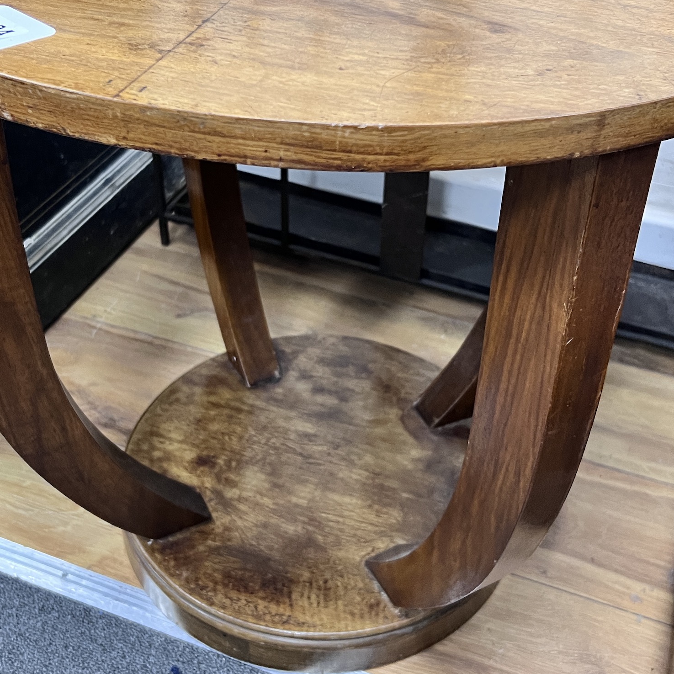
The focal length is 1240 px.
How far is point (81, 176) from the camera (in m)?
1.47
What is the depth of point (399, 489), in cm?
112.2
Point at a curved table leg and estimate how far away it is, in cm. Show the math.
Pixel: (533, 373)
Edges: (448, 604), (616, 153)
Apparent size = sqrt((616 - 448)^2 + (604 - 153)^2) = 481 px
Real size: about 29.9 cm
Depth = focal length * real size / apparent size = 1240 * 29.9 / 481 = 77.1 cm
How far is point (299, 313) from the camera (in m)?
1.45
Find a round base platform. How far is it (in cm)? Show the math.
Pixel: (299, 506)
Edges: (283, 668), (315, 335)
Apparent size = sqrt((315 - 283)^2 + (668 - 335)^2) = 335 px
Real size: about 30.1 cm
Depth = focal length * real size / apparent size = 1240 * 30.1 / 335 = 111.4 cm
